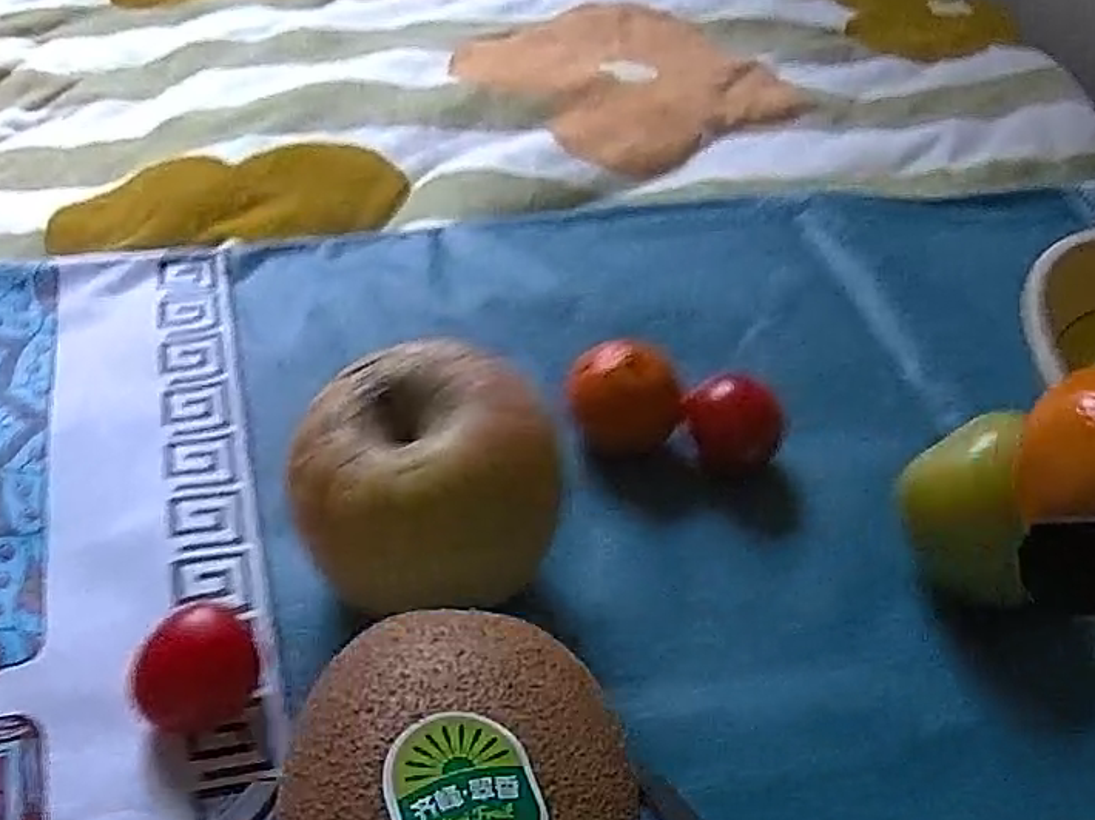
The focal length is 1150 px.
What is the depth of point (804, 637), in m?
0.309
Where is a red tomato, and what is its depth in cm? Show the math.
Position in the image: (192, 677)
Endpoints: (147, 720), (245, 622)
Size in the image = √((245 - 147)² + (720 - 622)²) = 139 px
True size ≈ 3.4 cm
Depth = focal length · true size / size in the image = 1150 · 3.4 / 139 = 28.1 cm
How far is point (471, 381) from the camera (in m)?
0.282
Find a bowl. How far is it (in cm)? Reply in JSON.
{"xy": [1075, 287], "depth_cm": 39.5}
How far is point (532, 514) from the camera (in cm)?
28.1
